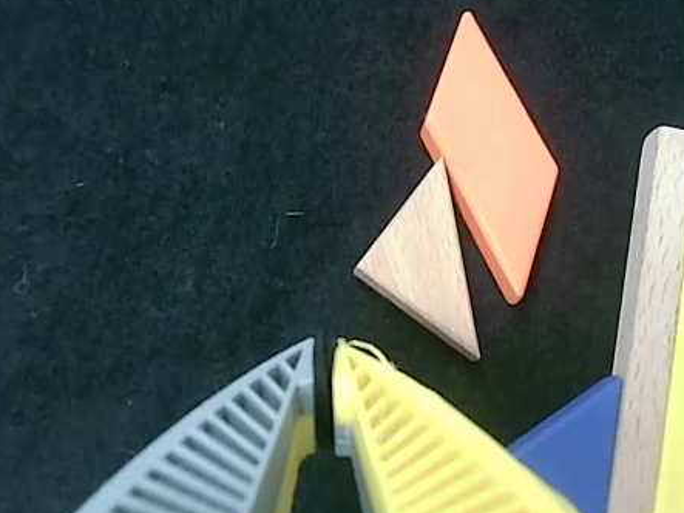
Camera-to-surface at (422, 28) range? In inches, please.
7.2 in
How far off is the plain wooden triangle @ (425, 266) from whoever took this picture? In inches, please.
6.3 in
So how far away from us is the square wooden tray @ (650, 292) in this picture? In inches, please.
6.3 in
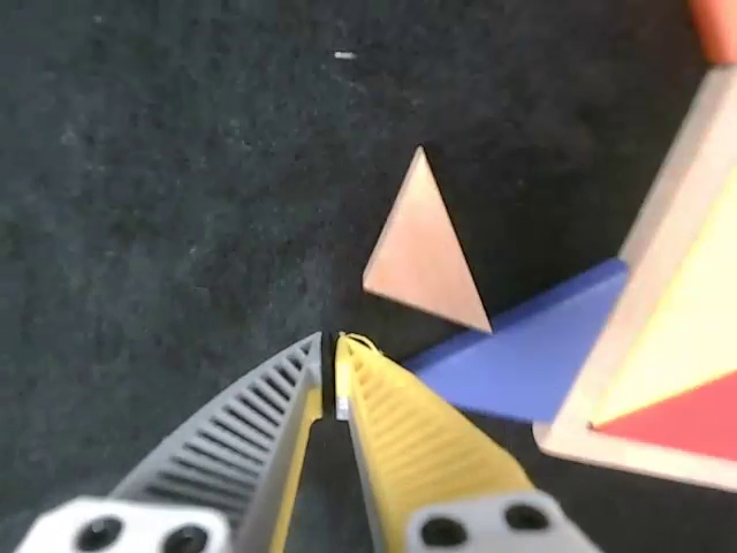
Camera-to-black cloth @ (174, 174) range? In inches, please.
4.8 in
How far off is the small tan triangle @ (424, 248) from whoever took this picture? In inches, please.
5.0 in
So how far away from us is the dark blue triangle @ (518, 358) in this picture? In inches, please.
5.2 in
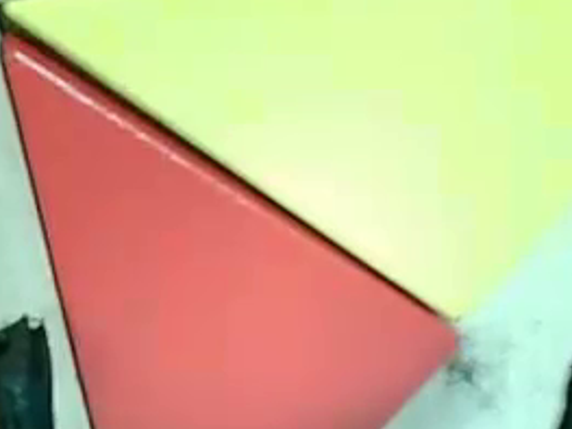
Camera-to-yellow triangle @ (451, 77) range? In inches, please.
4.8 in
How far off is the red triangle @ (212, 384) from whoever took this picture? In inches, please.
5.2 in
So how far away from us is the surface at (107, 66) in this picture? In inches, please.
4.4 in
